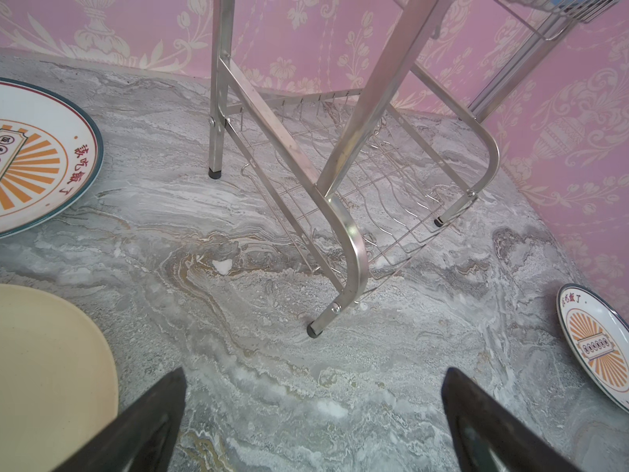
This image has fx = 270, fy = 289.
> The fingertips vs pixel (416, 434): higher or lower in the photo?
higher
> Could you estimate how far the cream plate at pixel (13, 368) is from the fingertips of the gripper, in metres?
around 0.252 meters
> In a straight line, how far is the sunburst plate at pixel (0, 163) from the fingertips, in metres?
around 0.371 meters
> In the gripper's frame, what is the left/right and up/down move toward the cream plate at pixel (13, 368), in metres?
left: 0.225 meters / down: 0.087 meters
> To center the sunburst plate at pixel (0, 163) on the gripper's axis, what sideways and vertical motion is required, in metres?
left: 0.311 meters / up: 0.026 meters
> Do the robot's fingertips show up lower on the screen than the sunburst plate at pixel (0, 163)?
yes
